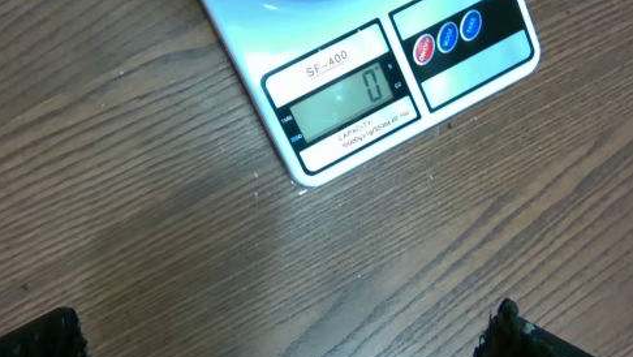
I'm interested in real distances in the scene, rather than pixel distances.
How far is it from the point at column 255, row 355 over to the point at column 602, row 228? Tell me briefly. -> About 22 cm apart.
How far off is the point at column 171, row 18 from whoever took this picture? Use a full sentence. -> The camera is 22 cm from the point at column 171, row 18.
Is the point at column 9, row 64 located more distant from the camera compared to the point at column 607, row 35? -> No
How far back from the lens is the point at column 255, row 355? Tell me briefly. -> About 23 cm.
distance the point at column 409, row 43 and the point at column 607, row 35
Tell me briefly. -> Looks like 13 cm.
